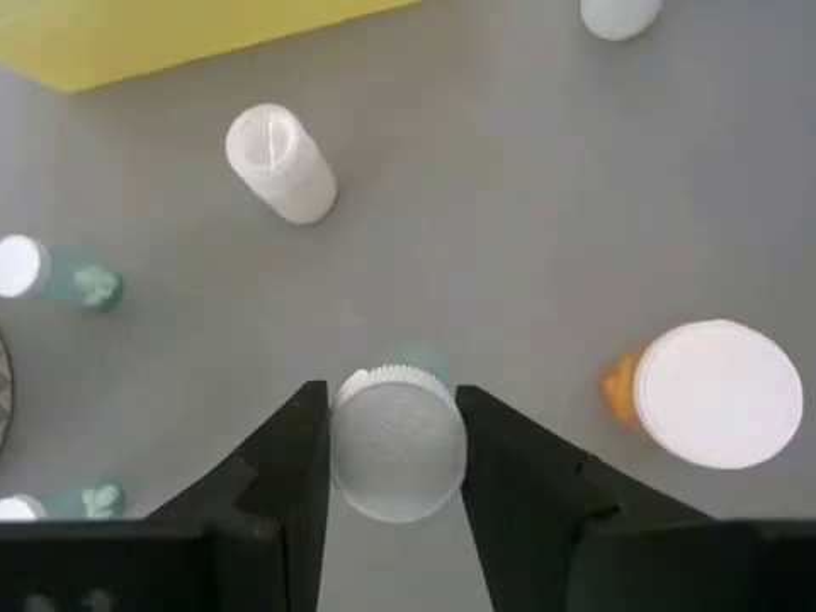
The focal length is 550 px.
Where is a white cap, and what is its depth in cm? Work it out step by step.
Location: (395, 446)
Endpoints: (398, 364), (398, 522)
Size in pixels = 522 - 364 = 158 px
Physical size ≈ 2.9 cm
Distance = focal length × physical size / size in pixels = 550 × 2.9 / 158 = 10.1 cm
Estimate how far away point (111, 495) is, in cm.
25.9
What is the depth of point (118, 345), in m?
0.271
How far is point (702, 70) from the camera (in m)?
0.229
